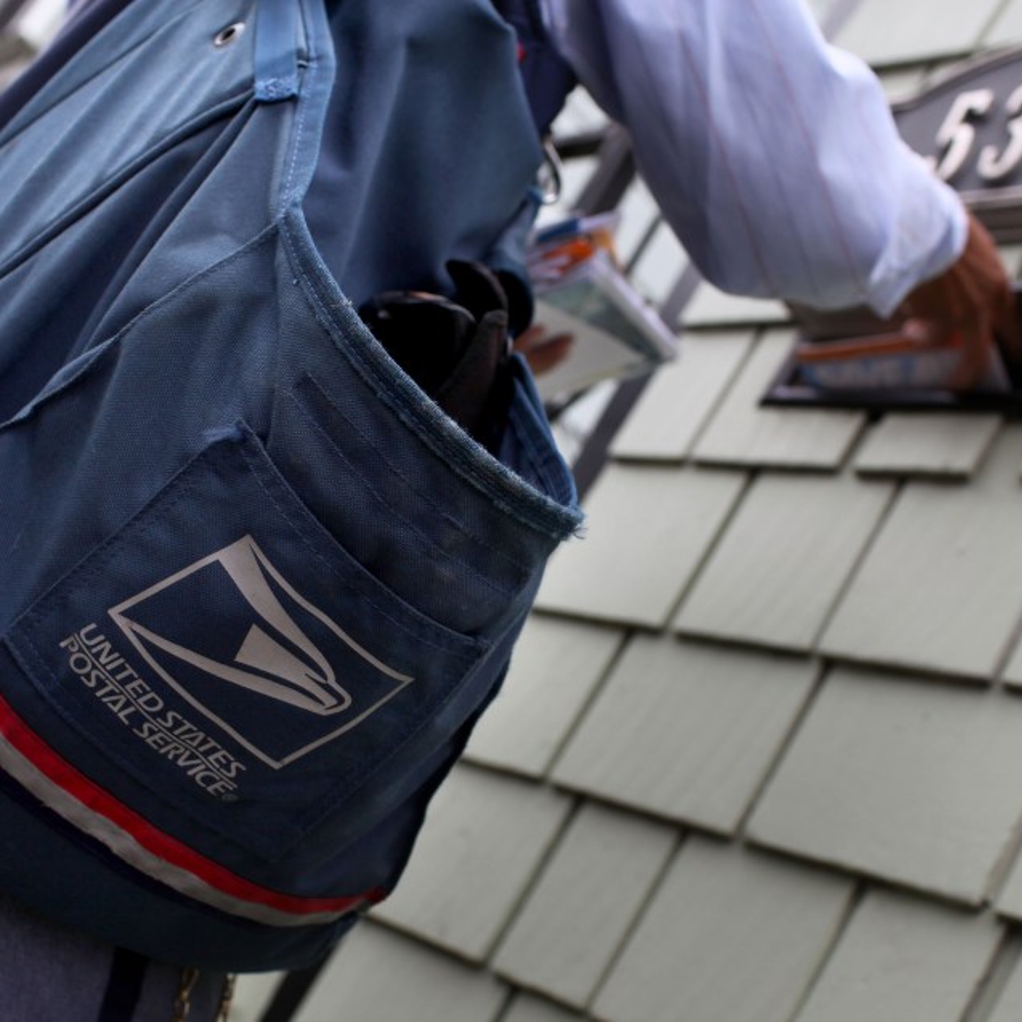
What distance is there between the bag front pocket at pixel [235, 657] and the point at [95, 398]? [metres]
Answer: 0.148 m
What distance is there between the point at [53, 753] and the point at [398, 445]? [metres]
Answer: 0.242 m
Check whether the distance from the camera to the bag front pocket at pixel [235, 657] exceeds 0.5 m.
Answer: Yes
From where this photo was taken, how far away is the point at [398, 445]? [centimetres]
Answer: 118.8 cm
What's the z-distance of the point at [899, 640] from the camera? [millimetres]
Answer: 1743 mm
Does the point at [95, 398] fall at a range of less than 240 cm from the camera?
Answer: Yes
